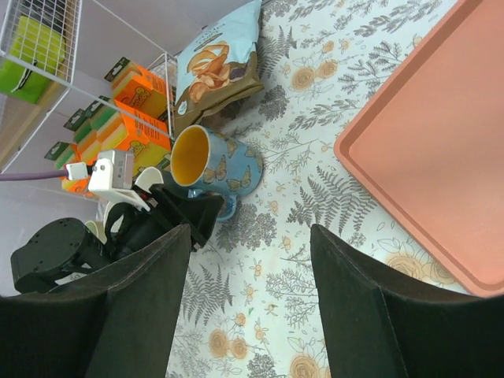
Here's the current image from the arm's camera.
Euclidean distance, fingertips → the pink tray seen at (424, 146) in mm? 276 mm
